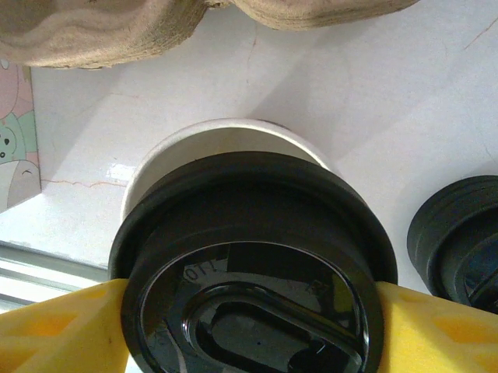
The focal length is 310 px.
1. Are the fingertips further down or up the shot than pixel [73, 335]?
Up.
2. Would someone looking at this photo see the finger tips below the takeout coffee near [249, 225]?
Yes.
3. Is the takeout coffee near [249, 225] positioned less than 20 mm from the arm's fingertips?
No.
